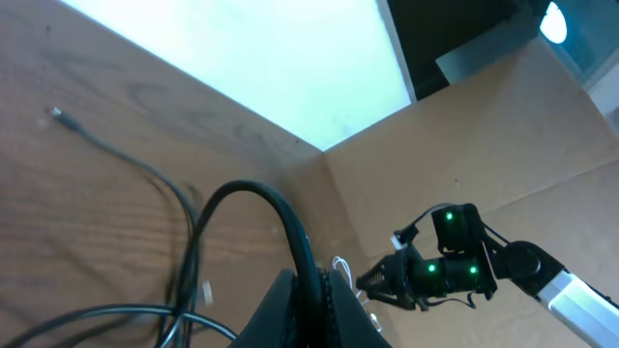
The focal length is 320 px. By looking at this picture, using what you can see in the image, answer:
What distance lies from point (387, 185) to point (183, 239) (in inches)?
30.78

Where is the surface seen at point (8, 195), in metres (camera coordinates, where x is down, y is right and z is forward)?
(0.017, -0.245, 0.251)

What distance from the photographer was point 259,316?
64 mm

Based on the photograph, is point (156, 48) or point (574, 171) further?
point (574, 171)

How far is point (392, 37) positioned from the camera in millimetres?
752

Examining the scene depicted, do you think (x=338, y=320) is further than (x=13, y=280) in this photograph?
No

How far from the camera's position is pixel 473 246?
452 mm

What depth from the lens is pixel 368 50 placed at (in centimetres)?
75.8

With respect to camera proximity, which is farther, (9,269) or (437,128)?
(437,128)

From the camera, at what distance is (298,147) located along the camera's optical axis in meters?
0.948

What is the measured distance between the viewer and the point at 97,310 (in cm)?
26.8

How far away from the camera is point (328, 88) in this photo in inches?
32.61

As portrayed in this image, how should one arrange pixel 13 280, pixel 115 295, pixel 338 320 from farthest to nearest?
pixel 115 295 > pixel 13 280 > pixel 338 320

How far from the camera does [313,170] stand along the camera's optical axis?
980 millimetres

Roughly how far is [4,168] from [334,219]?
0.755 metres

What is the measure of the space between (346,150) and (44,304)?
3.181ft

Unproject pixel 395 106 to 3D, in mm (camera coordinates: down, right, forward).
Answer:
(-233, 286, 1083)

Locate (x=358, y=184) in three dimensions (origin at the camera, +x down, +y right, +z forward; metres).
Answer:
(0.034, 0.160, 1.092)

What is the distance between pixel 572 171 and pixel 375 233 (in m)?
0.572

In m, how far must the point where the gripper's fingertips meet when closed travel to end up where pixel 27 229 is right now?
0.278

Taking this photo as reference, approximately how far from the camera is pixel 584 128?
0.852 meters

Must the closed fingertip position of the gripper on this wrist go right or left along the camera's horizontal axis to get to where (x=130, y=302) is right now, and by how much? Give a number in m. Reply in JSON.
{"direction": "left", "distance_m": 0.172}

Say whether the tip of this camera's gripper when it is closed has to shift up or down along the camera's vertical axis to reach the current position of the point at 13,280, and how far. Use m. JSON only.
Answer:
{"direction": "down", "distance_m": 0.045}

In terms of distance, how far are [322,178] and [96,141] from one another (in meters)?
0.732

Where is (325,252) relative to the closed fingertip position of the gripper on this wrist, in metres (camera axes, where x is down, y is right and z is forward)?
(0.155, 0.033, 0.662)

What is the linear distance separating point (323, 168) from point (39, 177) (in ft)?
2.824

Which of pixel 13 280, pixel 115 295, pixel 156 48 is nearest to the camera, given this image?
pixel 13 280
